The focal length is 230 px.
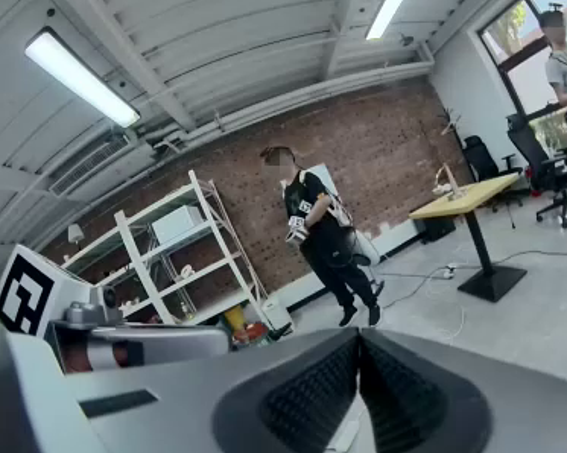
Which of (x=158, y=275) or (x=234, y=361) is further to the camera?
(x=158, y=275)

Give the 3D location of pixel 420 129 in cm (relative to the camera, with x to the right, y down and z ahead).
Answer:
(212.2, -160.1, 304.7)

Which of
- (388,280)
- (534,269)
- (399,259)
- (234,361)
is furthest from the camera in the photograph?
(399,259)

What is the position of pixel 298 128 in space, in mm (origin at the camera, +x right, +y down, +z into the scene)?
(162, -1380, 3122)

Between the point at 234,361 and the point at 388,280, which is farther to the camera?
the point at 388,280

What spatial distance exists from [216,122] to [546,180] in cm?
360.8

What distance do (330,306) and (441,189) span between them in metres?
1.897

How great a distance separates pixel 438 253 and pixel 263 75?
10.216ft

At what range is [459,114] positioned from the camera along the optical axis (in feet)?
9.066

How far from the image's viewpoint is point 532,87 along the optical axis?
1509mm

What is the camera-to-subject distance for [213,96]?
278.2cm

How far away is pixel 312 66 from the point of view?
277.0 cm

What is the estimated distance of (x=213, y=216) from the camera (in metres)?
2.751

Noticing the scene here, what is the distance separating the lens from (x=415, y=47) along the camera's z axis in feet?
8.934

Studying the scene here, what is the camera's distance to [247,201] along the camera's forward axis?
10.312ft

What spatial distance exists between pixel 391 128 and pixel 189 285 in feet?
12.142

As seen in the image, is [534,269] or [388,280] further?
[388,280]

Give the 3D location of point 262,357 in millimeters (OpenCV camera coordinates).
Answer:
(-11, 52, 88)

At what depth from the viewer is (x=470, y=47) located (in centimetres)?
198.4

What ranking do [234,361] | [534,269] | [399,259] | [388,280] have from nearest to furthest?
[234,361] < [534,269] < [388,280] < [399,259]

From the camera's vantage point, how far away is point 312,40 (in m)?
2.262

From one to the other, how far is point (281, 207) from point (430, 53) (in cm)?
344.4

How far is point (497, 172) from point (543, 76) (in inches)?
61.02
